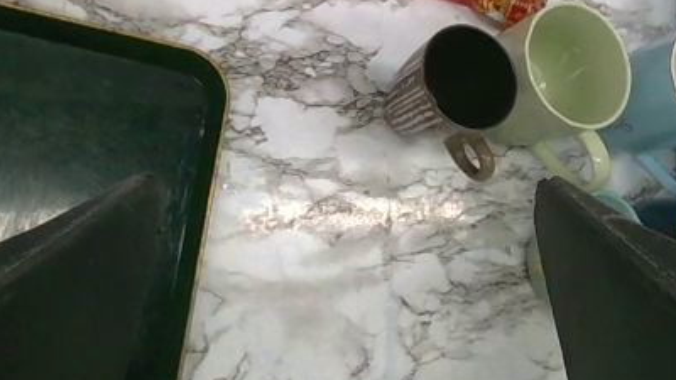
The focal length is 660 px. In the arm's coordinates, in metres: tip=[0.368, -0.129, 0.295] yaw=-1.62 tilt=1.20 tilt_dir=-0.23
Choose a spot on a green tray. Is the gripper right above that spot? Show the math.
Green tray: at (0, 115)
Where the gripper would land: (181, 262)
Error right in the image ≈ -0.104 m
Error up in the image ≈ 0.079 m
Image right, in the arm's axes = (cos(yaw), sin(yaw)) = (cos(-1.62), sin(-1.62)) = (-0.049, -0.999)
Image up, in the arm's axes = (-sin(yaw), cos(yaw)) = (0.999, -0.049)
Move = error right × image right + error up × image up = -0.104 × (-0.049, -0.999) + 0.079 × (0.999, -0.049) = (0.084, 0.100) m
Target = tip + move = (0.368, -0.129) + (0.084, 0.100) = (0.452, -0.029) m
Distance to move = √(0.084² + 0.100²) = 0.131 m
Lined up (within 0.02 m)? 0.131 ≥ 0.02, so no
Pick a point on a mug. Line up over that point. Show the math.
Mug: at (458, 81)
Where the gripper would land: (181, 262)
Error right in the image ≈ 0.170 m
Error up in the image ≈ 0.121 m
Image right, in the arm's axes = (cos(yaw), sin(yaw)) = (cos(-1.62), sin(-1.62)) = (-0.049, -0.999)
Image up, in the arm's axes = (-sin(yaw), cos(yaw)) = (0.999, -0.049)
Move = error right × image right + error up × image up = 0.170 × (-0.049, -0.999) + 0.121 × (0.999, -0.049) = (0.113, -0.176) m
Target = tip + move = (0.368, -0.129) + (0.113, -0.176) = (0.481, -0.305) m
Distance to move = √(0.113² + (-0.176)²) = 0.209 m
Lined up already (within 0.02 m)? 0.209 ≥ 0.02, so no
